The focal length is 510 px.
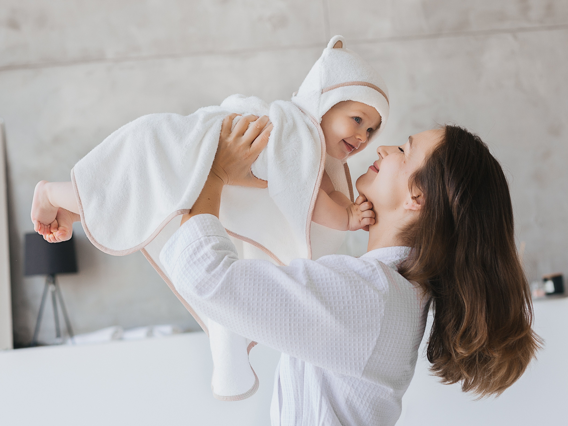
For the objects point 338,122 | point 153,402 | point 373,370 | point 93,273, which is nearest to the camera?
point 373,370

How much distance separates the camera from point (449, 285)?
1007mm

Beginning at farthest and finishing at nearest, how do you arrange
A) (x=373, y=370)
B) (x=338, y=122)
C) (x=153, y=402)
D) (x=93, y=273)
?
(x=93, y=273) > (x=153, y=402) > (x=338, y=122) > (x=373, y=370)

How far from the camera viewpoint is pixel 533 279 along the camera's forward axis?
2.67 m

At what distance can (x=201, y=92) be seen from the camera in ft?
8.87

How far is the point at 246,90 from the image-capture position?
270 centimetres

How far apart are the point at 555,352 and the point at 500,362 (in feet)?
3.64

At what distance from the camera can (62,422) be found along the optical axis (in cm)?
198

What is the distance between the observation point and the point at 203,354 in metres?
2.04

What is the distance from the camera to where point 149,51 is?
2.72 m

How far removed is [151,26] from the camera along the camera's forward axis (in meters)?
2.73

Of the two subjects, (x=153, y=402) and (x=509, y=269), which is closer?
(x=509, y=269)

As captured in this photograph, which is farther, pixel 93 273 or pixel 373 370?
pixel 93 273

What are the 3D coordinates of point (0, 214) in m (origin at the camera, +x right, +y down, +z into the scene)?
(-1.44, 0.00, 2.62)

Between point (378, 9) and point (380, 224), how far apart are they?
1.98m

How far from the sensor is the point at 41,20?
8.97 ft

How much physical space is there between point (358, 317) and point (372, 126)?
0.53 m

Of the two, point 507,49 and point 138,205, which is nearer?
point 138,205

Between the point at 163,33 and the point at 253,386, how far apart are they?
208cm

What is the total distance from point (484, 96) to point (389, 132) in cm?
56

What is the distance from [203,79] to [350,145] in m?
1.68

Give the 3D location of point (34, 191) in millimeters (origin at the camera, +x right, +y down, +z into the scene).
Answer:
(-1244, -110, 2566)

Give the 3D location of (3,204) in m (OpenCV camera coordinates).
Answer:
(-1.43, -0.04, 2.64)
